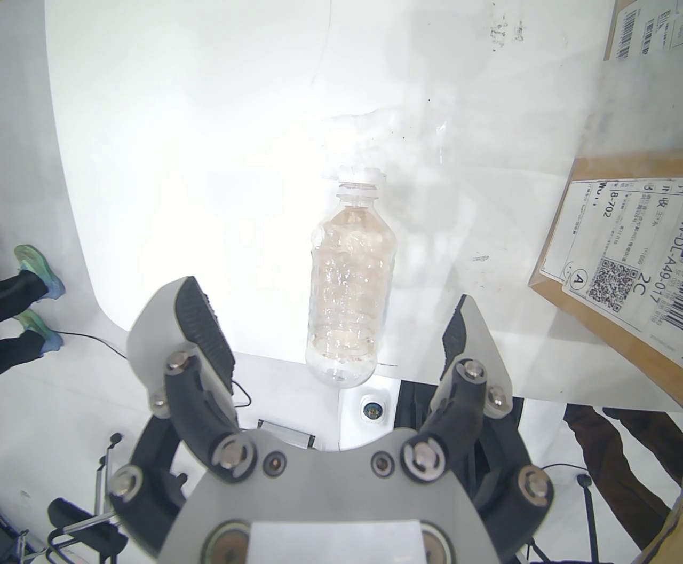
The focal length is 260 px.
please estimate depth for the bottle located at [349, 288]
around 19.4 cm
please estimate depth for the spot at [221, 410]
around 7.6 cm
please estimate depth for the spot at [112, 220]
around 26.7 cm
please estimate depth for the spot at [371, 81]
around 18.8 cm
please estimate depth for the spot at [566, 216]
around 19.4 cm
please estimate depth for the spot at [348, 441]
around 70.5 cm
